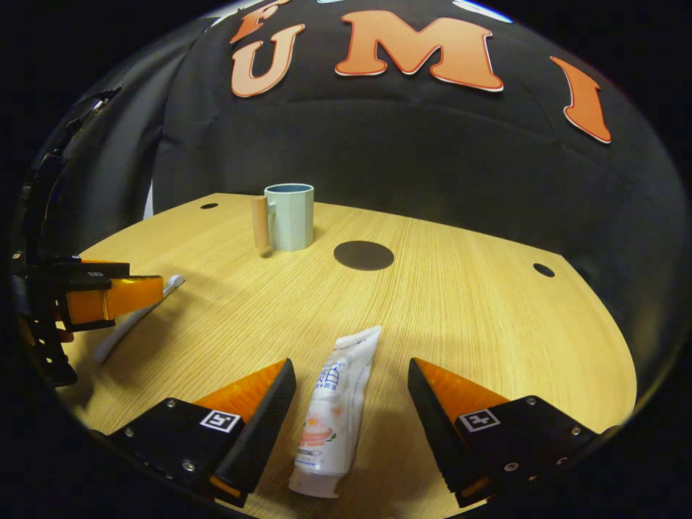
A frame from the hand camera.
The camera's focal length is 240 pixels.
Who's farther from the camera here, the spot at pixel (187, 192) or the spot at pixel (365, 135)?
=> spot at pixel (187, 192)
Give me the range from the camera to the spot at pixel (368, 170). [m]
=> 0.486
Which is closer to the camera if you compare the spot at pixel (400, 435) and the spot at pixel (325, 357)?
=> spot at pixel (400, 435)
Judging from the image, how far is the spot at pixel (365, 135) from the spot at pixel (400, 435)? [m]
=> 0.547
